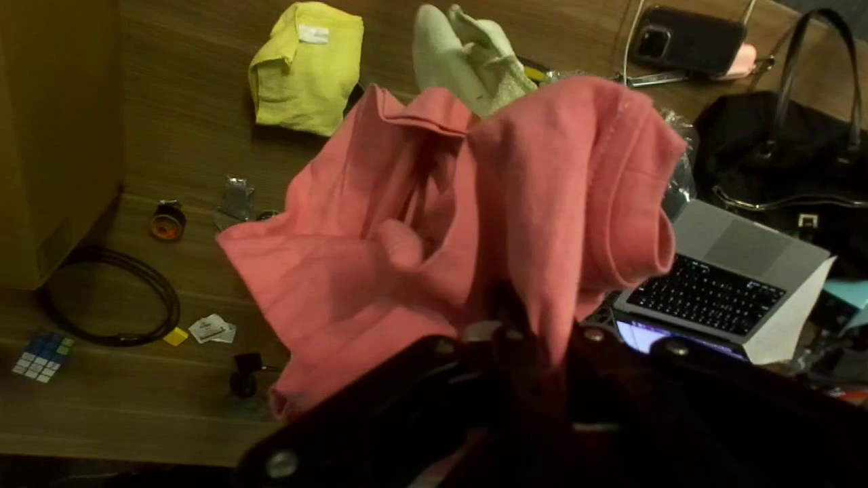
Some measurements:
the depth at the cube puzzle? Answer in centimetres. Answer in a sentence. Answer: From the lens, the cube puzzle is about 84.9 cm away.
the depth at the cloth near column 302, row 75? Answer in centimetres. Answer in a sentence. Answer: From the lens, the cloth near column 302, row 75 is about 62.7 cm away.
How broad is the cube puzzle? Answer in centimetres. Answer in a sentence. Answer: The cube puzzle has a width of 6.2 cm.
